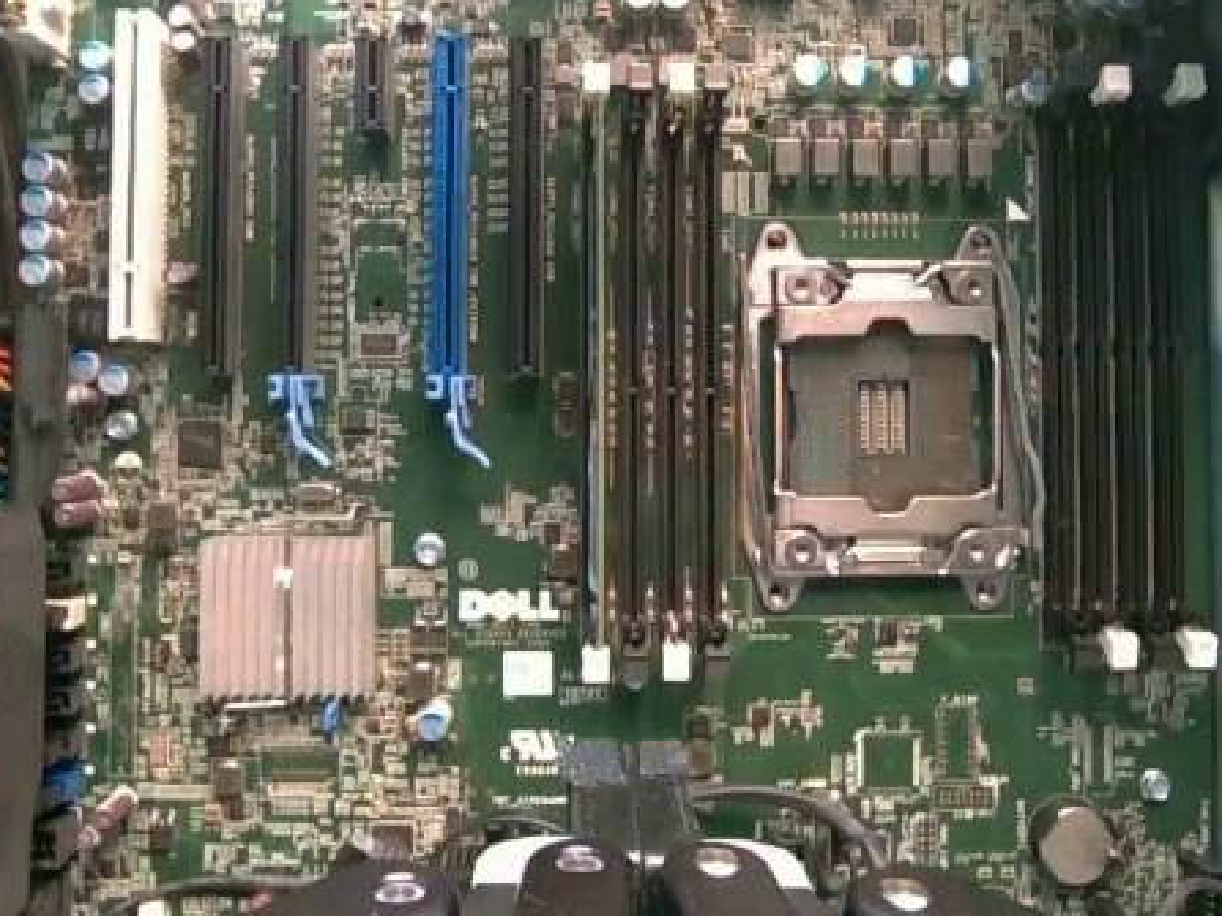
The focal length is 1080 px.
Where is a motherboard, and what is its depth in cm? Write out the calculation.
Location: (635, 313)
Opposite edges: (72, 405), (1204, 378)
Size in pixels = √((1204 − 72)² + (405 − 378)²) = 1132 px
Actual size ≈ 30.6 cm
Distance = focal length × actual size / size in pixels = 1080 × 30.6 / 1132 = 29.2 cm
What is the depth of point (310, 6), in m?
0.295
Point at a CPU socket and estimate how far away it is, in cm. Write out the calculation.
Location: (878, 471)
Opposite edges: (884, 261), (884, 578)
Size in pixels = 578 − 261 = 317 px
Actual size ≈ 8.5 cm
Distance = focal length × actual size / size in pixels = 1080 × 8.5 / 317 = 29.0 cm
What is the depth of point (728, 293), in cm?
29.3
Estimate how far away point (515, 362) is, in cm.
28.4
